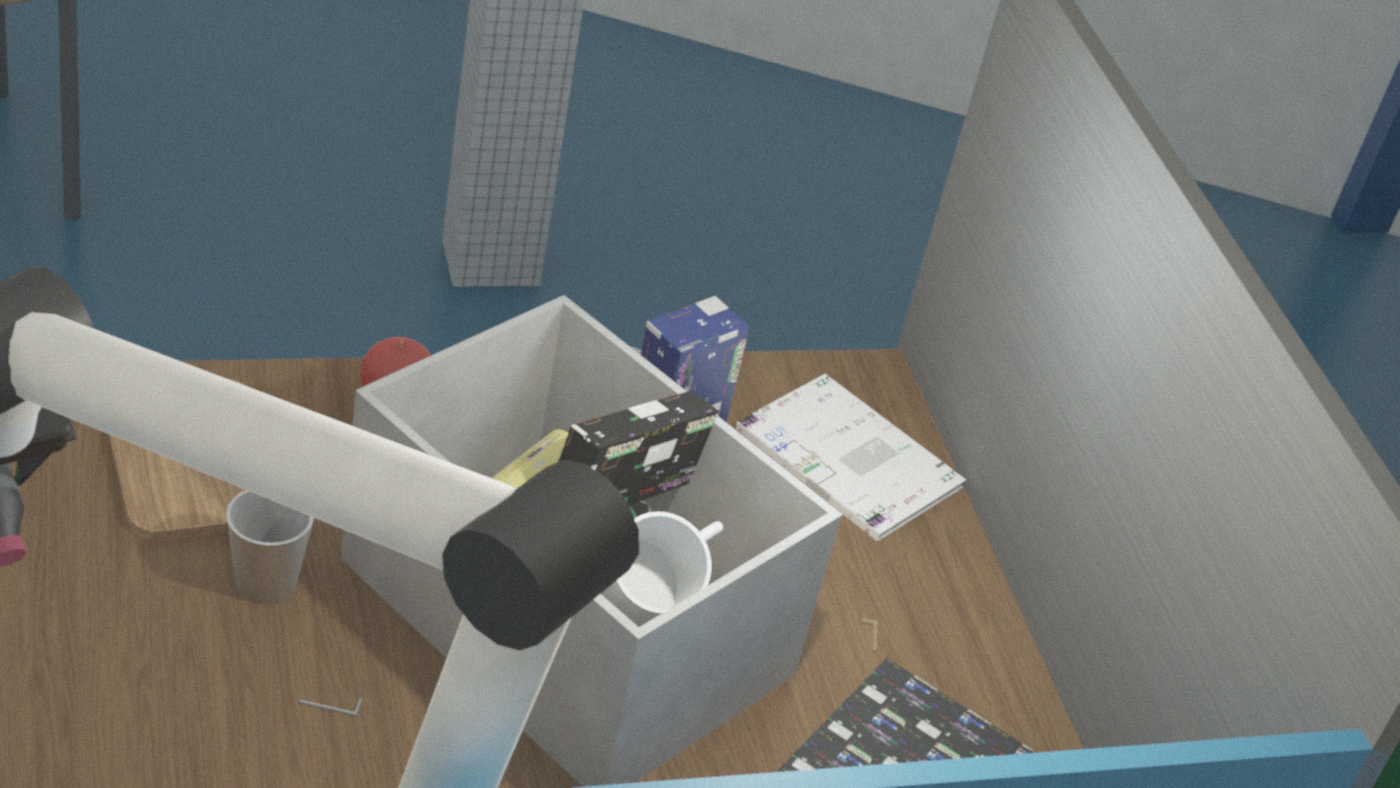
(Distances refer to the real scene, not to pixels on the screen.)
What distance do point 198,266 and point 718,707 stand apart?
182.1 centimetres

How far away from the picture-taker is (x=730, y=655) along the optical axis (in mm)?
1942

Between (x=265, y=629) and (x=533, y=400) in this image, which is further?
(x=533, y=400)

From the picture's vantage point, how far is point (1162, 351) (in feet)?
6.258

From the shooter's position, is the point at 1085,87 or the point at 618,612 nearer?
the point at 618,612

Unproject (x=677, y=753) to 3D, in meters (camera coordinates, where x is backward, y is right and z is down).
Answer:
(-1.982, -0.021, 0.334)

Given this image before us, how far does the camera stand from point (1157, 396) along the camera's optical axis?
1918 millimetres

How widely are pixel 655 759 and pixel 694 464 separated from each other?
280 mm

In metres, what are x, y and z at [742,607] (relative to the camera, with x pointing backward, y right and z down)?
(-1.900, 0.038, 0.190)

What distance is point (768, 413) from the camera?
236.1cm

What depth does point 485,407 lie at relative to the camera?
2115 millimetres

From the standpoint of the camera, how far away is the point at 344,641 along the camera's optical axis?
6.619 ft

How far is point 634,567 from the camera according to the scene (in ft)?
6.340

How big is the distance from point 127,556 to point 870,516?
2.500 feet

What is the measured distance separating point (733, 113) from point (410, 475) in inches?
111.70

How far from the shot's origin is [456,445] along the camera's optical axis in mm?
2116

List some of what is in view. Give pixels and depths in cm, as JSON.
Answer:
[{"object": "box", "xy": [645, 444], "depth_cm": 192.7}, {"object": "mug", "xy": [663, 567], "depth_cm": 194.1}]

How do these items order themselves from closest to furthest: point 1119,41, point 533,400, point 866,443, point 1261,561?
point 1261,561, point 533,400, point 866,443, point 1119,41
